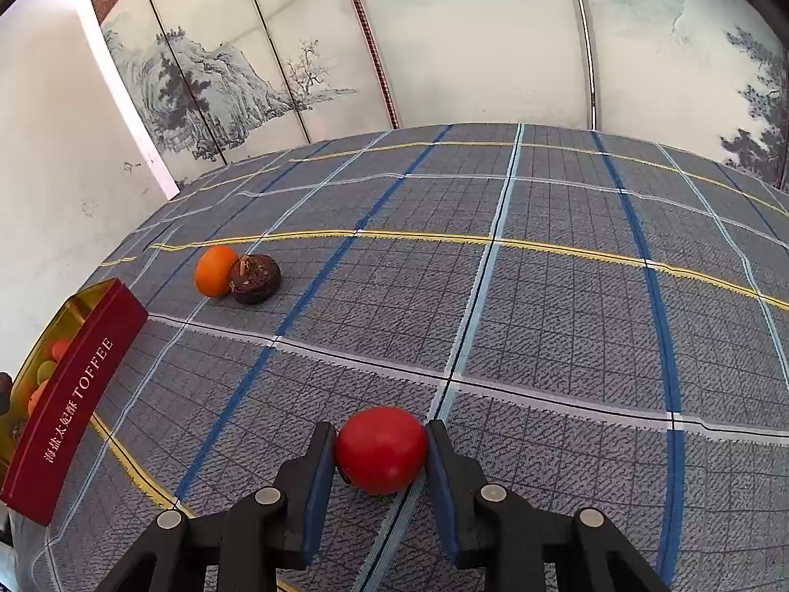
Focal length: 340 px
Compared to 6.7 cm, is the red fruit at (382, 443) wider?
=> No.
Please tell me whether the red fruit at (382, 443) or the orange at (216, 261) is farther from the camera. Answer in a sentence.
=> It's the orange.
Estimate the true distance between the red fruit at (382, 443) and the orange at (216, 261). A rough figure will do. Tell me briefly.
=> Straight line: 19 cm.
